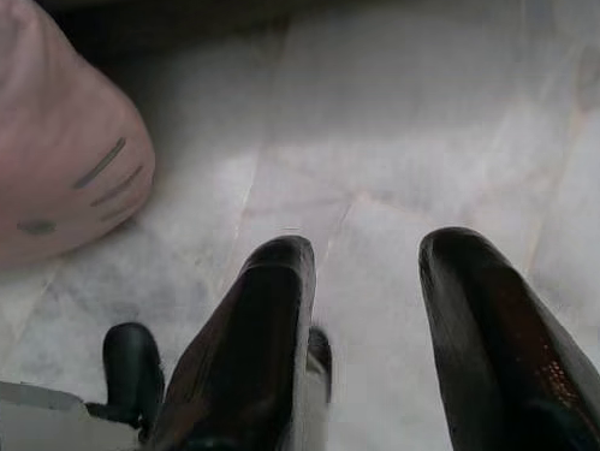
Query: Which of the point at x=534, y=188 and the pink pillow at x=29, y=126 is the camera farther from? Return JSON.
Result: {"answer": "point at x=534, y=188"}
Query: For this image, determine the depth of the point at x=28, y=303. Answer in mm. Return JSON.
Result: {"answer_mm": 675}
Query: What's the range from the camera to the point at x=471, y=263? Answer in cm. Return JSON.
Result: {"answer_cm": 7.9}
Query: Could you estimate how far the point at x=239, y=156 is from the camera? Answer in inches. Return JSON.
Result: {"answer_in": 26.2}
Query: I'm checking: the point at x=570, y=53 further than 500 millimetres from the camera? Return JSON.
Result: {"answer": true}
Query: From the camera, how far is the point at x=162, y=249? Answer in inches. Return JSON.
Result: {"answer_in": 26.1}
